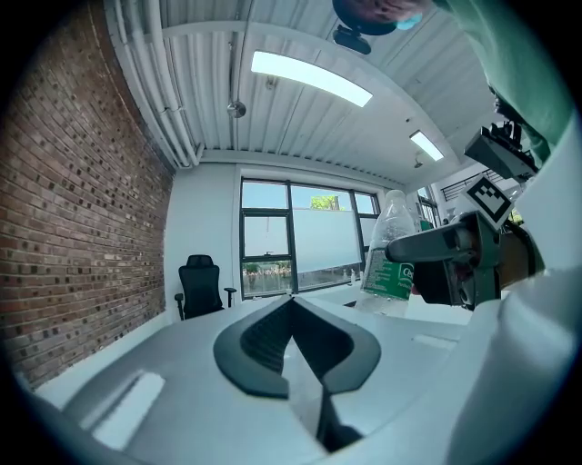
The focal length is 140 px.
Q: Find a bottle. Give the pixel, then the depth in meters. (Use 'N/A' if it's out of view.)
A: (384, 276), 0.13 meters
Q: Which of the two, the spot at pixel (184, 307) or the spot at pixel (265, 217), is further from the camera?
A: the spot at pixel (265, 217)
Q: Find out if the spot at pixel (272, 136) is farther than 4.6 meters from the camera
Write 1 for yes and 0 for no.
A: 0
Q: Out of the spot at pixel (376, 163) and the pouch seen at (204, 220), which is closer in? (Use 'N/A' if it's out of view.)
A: N/A
